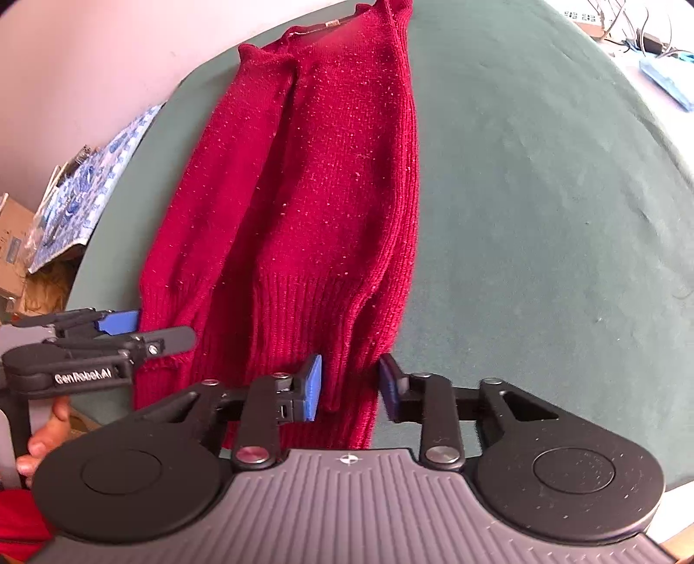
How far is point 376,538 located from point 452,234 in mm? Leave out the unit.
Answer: 161
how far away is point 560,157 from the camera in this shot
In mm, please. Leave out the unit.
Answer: 168
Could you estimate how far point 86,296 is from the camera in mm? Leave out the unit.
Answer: 318
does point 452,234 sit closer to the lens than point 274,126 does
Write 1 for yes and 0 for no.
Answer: 1
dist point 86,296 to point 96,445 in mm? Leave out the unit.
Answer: 397
